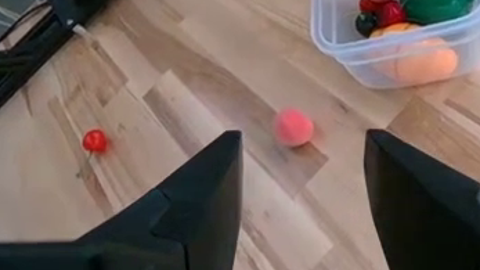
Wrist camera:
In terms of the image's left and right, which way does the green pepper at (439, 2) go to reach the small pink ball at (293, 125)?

Left

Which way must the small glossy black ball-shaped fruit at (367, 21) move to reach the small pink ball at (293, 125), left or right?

Left

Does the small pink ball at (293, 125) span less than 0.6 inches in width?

No

